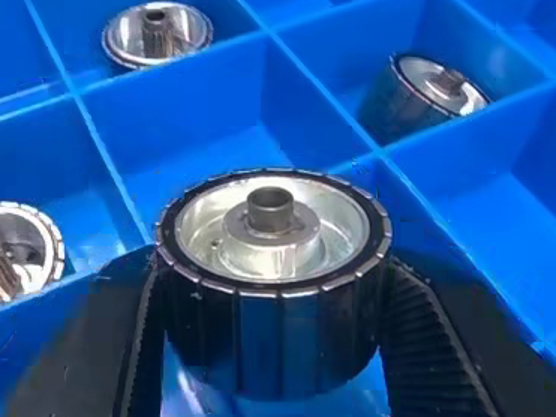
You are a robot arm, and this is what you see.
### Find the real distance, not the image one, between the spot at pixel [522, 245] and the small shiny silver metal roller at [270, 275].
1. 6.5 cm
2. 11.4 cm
2

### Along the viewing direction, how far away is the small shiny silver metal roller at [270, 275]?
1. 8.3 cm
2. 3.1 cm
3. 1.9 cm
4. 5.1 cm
1

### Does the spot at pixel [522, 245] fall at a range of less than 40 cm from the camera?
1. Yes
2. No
1

